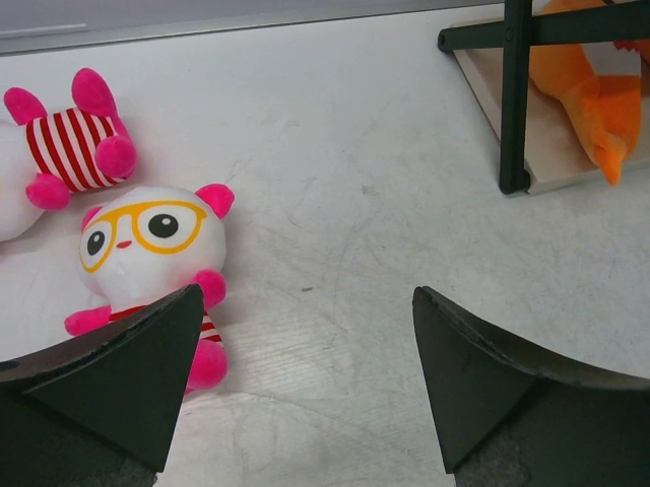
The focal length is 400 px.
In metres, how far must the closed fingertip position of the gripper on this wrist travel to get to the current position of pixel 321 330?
0.24

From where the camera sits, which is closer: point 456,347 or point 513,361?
point 513,361

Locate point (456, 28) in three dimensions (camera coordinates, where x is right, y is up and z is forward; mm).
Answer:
(161, 264, 476)

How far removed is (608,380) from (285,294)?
33.6 cm

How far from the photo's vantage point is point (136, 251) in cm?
30.3

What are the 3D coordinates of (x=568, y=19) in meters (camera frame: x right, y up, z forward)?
(0.205, 0.191, 0.330)

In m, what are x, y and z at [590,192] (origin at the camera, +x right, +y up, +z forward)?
(0.309, 0.064, 0.456)

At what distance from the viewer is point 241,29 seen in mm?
516

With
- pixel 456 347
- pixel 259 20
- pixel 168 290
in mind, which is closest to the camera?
pixel 456 347

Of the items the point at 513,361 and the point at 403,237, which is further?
the point at 403,237

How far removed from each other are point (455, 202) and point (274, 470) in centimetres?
31.9

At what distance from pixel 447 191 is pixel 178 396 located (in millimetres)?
384

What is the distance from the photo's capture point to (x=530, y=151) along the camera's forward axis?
0.44 m

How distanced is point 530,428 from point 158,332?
91 mm

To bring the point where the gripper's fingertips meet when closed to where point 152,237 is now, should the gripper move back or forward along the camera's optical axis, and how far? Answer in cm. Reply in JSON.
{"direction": "forward", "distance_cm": 15.8}

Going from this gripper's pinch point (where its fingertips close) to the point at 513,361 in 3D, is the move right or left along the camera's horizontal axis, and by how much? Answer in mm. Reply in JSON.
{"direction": "right", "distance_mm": 42}

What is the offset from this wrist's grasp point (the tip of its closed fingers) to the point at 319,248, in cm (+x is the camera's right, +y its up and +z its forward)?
(0.1, 1.7, 25.9)

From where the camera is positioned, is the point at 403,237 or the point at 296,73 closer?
the point at 403,237

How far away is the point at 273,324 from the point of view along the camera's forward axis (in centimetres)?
37.7

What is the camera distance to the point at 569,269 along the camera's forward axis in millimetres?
419

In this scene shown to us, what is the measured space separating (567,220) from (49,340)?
1.764 ft

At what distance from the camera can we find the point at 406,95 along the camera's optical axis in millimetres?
489

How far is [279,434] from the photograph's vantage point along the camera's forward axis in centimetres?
34.2

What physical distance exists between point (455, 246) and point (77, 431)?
1.293 ft

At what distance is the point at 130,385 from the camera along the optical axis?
93mm

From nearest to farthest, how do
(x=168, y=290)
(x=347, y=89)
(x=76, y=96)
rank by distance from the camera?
(x=168, y=290), (x=76, y=96), (x=347, y=89)

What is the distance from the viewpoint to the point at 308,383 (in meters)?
0.36
